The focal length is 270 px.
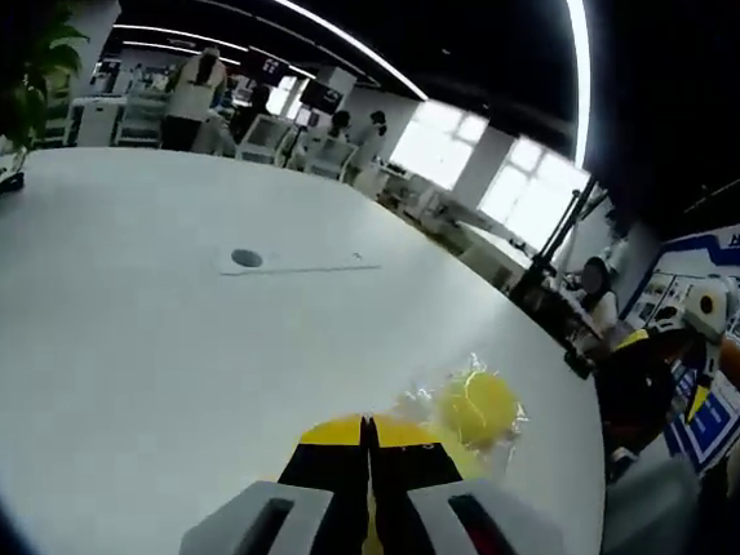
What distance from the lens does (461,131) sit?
468.6 cm

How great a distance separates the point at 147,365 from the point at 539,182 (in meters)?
5.271

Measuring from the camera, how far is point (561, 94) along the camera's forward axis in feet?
7.741

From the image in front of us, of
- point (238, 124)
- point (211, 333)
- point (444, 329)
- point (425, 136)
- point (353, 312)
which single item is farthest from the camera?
point (425, 136)

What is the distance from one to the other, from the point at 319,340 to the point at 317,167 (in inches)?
116.68

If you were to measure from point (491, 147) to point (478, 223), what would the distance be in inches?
60.67

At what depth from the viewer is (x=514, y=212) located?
4296mm

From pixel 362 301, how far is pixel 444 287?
0.270 m

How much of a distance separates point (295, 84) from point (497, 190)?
5202 millimetres

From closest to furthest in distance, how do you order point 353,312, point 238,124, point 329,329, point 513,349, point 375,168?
point 329,329
point 353,312
point 513,349
point 238,124
point 375,168

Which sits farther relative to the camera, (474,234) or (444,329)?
(474,234)

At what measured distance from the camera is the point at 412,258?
635 mm

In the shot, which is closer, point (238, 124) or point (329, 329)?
point (329, 329)

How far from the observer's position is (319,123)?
3.289 metres

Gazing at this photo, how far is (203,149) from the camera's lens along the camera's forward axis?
6.946 feet

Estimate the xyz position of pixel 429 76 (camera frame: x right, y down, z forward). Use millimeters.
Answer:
(1113, -3794, 4047)

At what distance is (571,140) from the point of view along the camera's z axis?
10.225ft

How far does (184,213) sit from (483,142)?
542.4 centimetres

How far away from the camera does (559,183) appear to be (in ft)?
12.273

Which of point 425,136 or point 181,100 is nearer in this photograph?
point 181,100

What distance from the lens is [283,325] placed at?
0.848 feet

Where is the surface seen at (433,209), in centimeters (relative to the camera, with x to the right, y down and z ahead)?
(117.5, -126.7, 490.0)

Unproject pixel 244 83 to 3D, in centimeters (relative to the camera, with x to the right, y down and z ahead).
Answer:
(-140.1, -221.2, 226.8)
